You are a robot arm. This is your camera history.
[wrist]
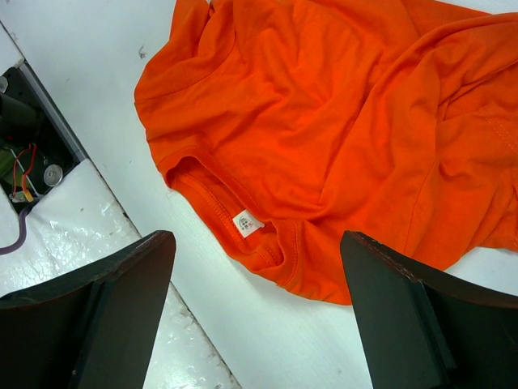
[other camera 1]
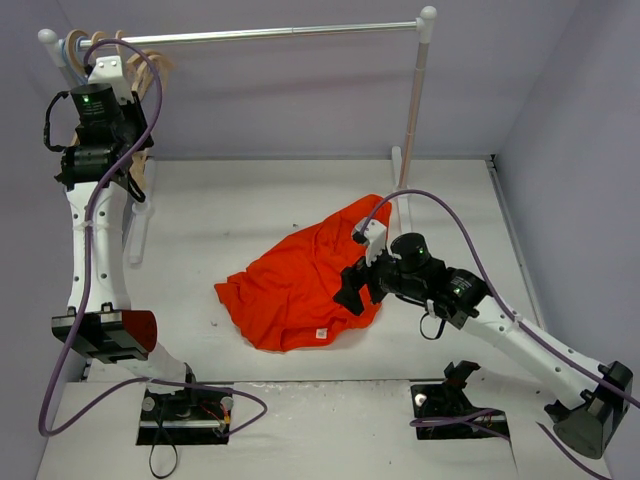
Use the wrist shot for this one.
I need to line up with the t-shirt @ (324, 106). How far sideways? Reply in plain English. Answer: 2.7 inches to the right, roughly.
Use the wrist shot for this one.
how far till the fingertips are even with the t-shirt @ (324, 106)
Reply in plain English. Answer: About 7.9 inches, forward only.
